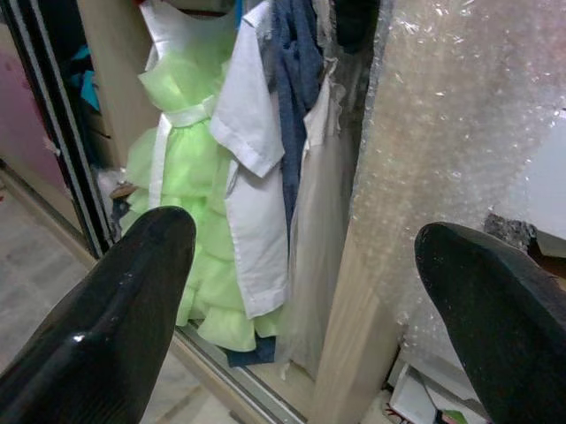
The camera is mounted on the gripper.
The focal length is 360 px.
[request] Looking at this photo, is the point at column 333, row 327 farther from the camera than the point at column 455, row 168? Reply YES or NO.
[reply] YES.
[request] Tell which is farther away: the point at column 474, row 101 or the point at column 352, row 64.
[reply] The point at column 352, row 64.
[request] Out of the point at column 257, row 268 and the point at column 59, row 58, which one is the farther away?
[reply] The point at column 59, row 58.
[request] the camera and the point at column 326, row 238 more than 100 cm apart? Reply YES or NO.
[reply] NO.
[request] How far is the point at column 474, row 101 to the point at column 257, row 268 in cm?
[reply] 41.2 cm.
